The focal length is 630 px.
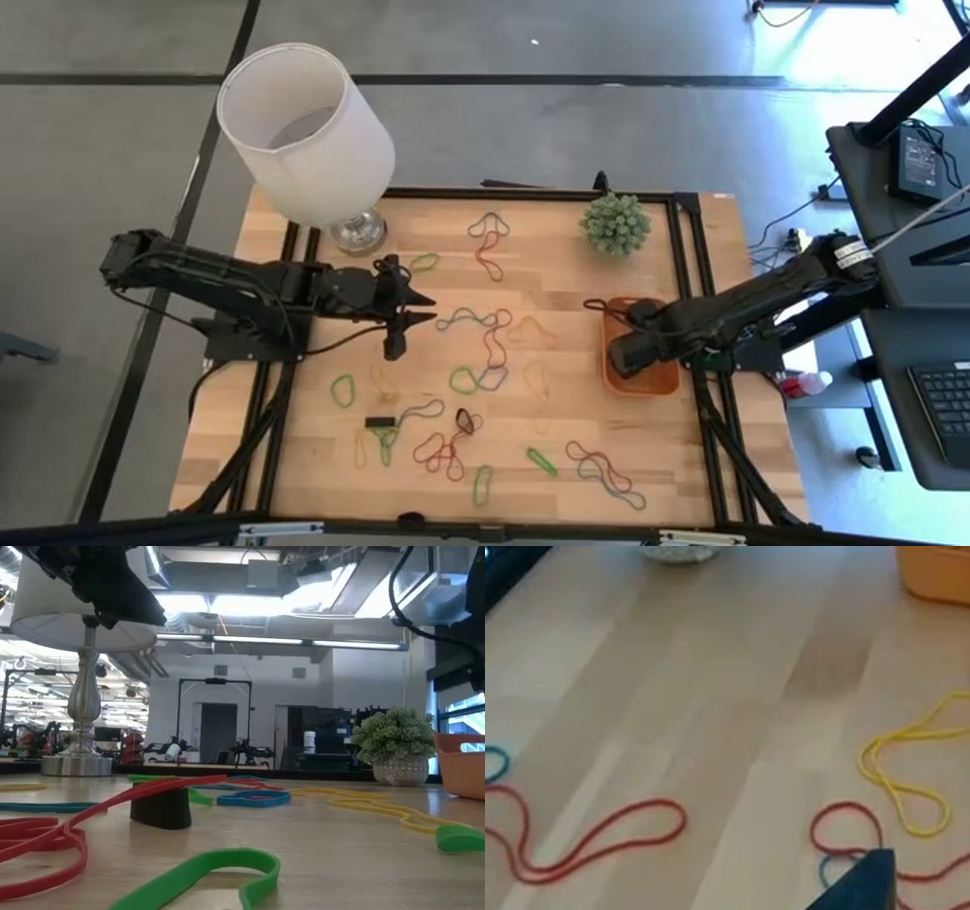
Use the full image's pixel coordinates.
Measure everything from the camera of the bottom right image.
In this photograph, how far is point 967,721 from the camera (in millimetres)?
377

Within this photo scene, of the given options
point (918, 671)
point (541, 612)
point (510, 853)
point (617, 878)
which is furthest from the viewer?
point (541, 612)

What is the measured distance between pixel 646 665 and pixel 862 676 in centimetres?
14.9

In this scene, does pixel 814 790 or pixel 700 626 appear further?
pixel 700 626

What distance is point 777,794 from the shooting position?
363mm

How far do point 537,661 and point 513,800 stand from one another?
0.12 meters

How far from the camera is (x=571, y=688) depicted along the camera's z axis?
0.45 meters

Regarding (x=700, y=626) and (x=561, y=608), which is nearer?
(x=700, y=626)

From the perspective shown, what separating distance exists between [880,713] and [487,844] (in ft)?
0.77

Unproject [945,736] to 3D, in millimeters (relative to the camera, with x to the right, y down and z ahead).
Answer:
(134, 5, 371)

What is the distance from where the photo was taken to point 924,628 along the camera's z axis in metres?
0.44

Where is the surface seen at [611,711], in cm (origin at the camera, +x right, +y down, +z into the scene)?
(-7.1, -1.0, 43.2)

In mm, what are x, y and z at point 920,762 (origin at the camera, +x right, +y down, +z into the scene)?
(115, 20, 362)

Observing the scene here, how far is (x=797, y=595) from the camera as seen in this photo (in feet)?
1.61

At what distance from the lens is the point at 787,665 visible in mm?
438

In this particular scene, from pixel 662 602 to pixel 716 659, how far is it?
82 mm

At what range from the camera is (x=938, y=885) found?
305 mm

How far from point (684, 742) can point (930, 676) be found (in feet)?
0.55

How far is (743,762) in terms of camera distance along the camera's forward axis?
0.39 m

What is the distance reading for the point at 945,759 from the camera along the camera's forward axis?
0.36 metres

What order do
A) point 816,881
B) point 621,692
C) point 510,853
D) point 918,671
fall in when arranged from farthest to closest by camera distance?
point 621,692 → point 918,671 → point 510,853 → point 816,881

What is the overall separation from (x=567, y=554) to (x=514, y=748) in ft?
0.69
